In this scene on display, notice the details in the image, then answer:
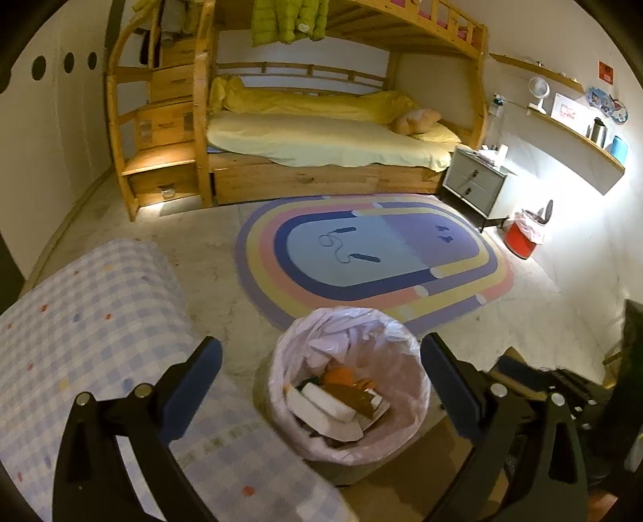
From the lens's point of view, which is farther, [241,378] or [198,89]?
[198,89]

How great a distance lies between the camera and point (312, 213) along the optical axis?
48.21 inches

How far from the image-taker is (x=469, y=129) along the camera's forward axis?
149.8cm

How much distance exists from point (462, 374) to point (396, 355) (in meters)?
0.390

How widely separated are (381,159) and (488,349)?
113.5 centimetres

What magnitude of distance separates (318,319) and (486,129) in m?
1.979

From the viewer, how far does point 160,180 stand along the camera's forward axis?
1087mm

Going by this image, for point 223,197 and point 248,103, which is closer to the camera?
point 223,197

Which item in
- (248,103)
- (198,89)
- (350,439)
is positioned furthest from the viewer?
(248,103)

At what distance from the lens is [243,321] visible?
730mm

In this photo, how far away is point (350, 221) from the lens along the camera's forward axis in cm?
121.2

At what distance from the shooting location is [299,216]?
1.185 metres

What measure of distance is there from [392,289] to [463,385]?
0.862 m

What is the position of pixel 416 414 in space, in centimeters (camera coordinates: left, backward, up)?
(-14.9, -31.7, -22.2)

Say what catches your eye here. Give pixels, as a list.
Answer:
- thin cord (342, 245)

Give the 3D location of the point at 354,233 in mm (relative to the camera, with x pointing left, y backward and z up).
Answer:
(-159, -1137, 178)

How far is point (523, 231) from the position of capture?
3.807 feet

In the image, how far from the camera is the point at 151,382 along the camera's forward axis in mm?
171
